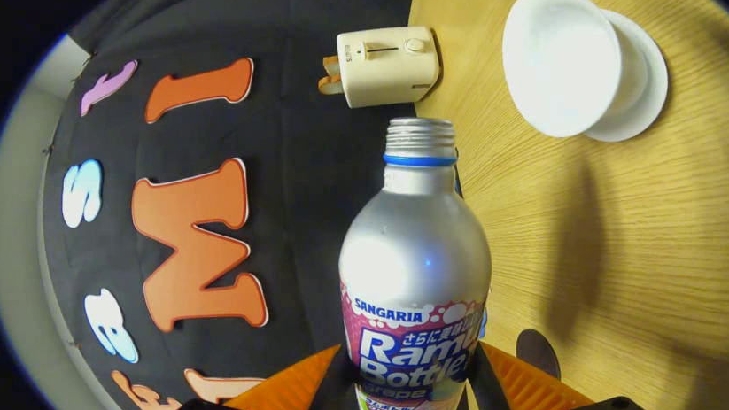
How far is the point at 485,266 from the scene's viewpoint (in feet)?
0.305

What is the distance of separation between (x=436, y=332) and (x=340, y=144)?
53.3cm

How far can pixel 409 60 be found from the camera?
1.224ft

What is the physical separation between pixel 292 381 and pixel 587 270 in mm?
197

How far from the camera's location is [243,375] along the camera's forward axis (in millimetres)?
462

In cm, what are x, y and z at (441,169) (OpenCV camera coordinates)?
(2.6, -1.4, 9.4)

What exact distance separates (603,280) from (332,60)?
516 mm

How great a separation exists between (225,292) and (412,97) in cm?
55.9

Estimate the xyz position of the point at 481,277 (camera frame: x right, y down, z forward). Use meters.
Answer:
(0.041, 0.029, 0.090)

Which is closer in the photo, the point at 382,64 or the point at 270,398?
the point at 270,398

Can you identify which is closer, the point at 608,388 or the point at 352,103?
the point at 608,388

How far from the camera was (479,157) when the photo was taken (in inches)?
12.91

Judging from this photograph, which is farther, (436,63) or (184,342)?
(184,342)

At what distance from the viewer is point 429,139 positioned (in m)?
0.092

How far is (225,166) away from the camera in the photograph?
21.89 inches

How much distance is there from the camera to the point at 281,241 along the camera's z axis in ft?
1.737

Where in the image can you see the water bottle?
(414, 282)

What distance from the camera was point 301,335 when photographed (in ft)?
1.614

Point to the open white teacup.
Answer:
(563, 59)
